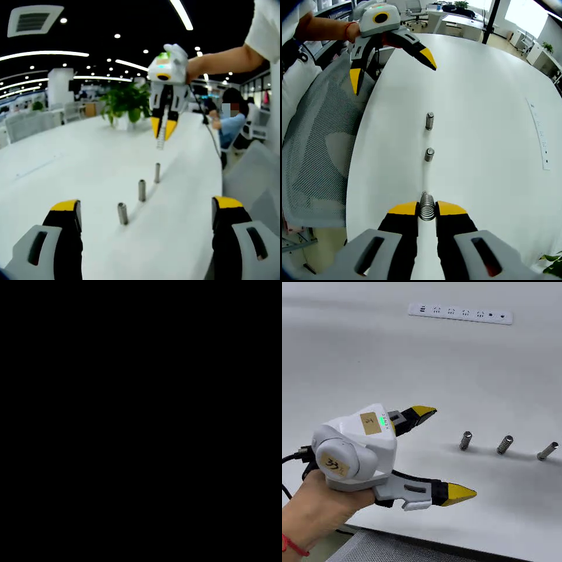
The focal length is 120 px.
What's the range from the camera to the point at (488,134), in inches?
11.3 inches

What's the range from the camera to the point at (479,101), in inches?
12.8 inches

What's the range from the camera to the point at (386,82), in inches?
13.8 inches

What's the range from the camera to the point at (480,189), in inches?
9.3 inches

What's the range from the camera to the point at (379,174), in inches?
9.8 inches

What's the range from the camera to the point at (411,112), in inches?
12.1 inches

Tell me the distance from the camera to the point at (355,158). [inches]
10.3 inches

